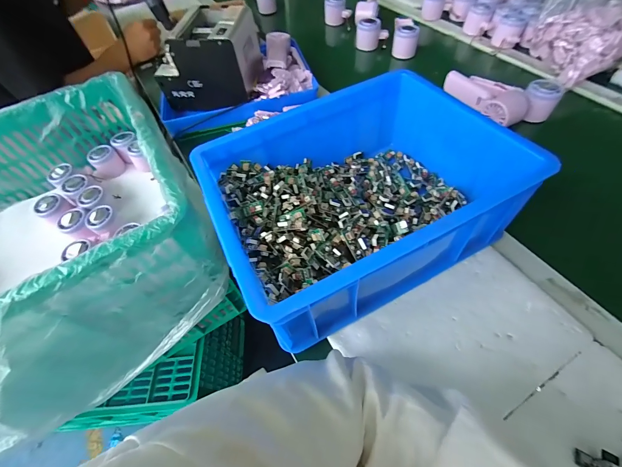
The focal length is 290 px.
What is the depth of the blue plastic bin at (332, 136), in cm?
37.3
